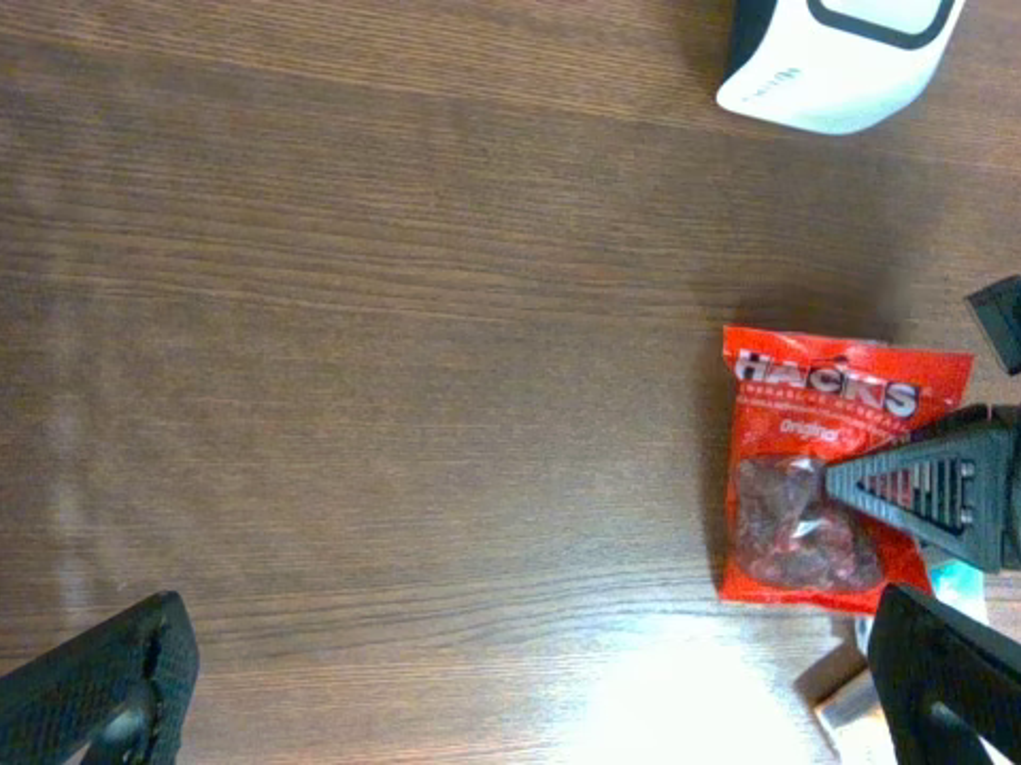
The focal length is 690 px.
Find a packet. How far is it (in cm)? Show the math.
Location: (837, 396)
Edges: (822, 603), (849, 341)
Size in pixels = √((849 - 822)² + (603 - 341)²) = 263 px
Actual size ≈ 14.4 cm
Distance = focal length · actual size / size in pixels = 690 · 14.4 / 263 = 37.8 cm
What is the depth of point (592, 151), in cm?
34.8
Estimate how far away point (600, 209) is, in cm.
35.3
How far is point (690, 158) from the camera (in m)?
0.361
